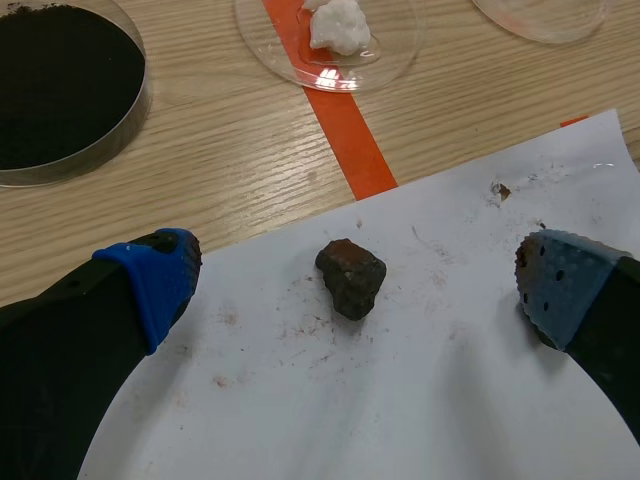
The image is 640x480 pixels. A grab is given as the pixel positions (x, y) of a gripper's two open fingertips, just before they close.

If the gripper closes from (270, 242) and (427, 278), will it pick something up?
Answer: Yes

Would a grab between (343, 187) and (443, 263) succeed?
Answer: No

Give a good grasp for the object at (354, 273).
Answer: [[295, 236], [396, 325]]

